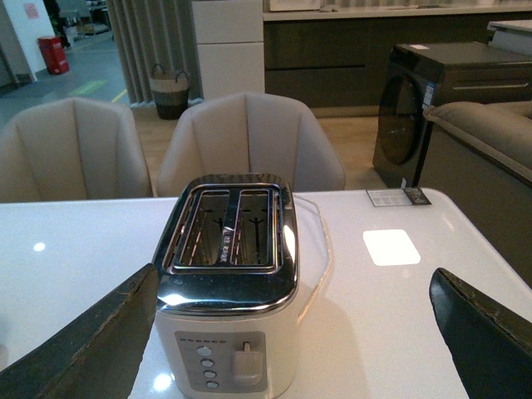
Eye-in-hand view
<question>alignment move for the toaster at pixel (x=229, y=283), in millimeters? Use signs: + is right and down.</question>
<answer>-42, 146</answer>
<question>How far forward along the approach axis does the toaster at pixel (x=229, y=283) sit relative to the gripper's fingertips, in millimeters?</question>
<answer>150</answer>
